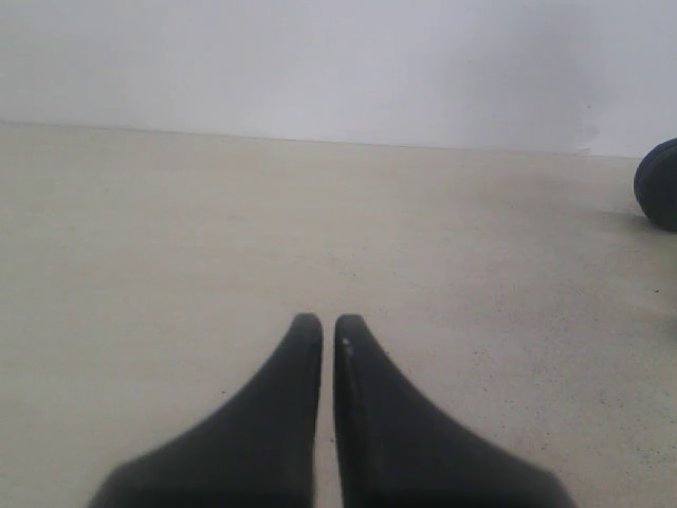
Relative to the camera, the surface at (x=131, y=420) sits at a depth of 27.9 centimeters.
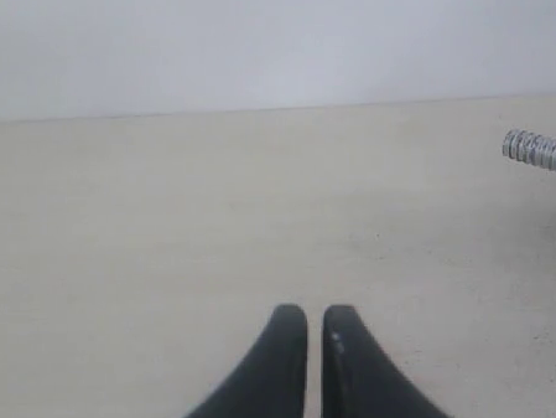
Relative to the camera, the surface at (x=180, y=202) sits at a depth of 47.5 centimeters.
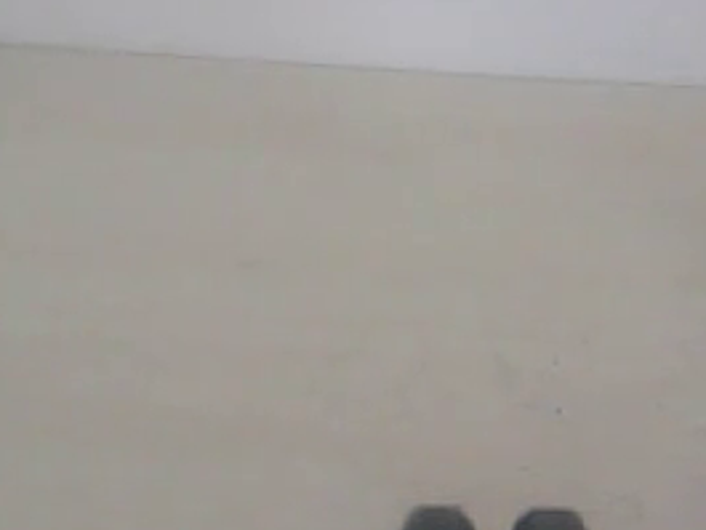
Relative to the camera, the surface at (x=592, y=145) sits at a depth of 54.4 centimeters.
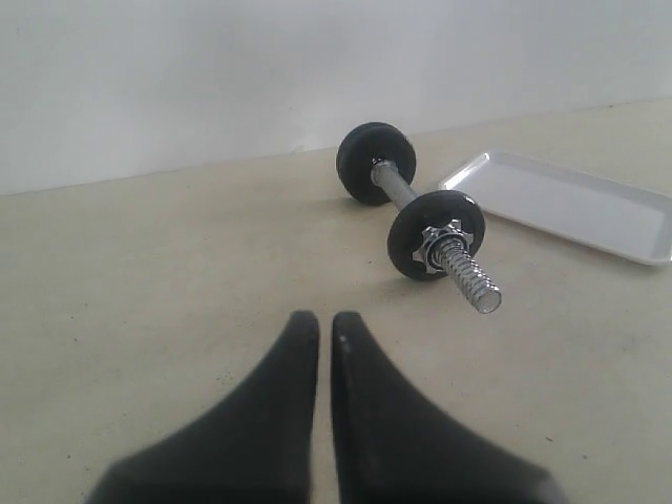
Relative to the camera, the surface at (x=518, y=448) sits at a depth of 30.6 centimeters.
